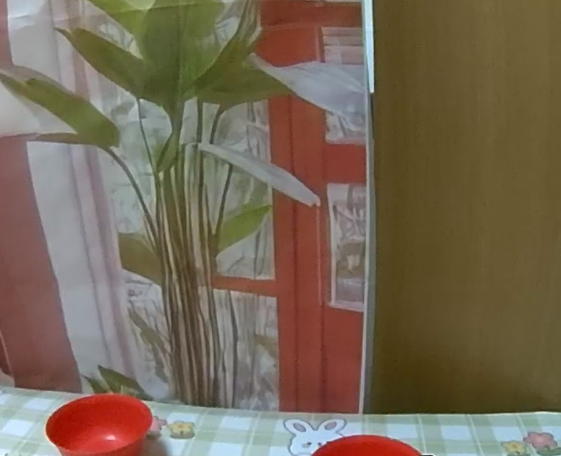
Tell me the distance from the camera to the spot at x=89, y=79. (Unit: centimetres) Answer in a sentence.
It's roughly 63.0 cm from the lens.
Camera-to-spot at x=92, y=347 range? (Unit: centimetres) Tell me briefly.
Close to 76.2 cm.
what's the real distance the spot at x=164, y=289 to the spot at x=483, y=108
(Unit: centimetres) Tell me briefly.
Roughly 44.3 cm in a straight line.
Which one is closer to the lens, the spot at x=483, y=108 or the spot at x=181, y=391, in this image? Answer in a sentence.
The spot at x=483, y=108 is nearer.
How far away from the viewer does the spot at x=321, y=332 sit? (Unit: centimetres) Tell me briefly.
Roughly 71.1 cm.
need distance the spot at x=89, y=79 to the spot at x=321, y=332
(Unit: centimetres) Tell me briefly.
Just about 40.6 cm.
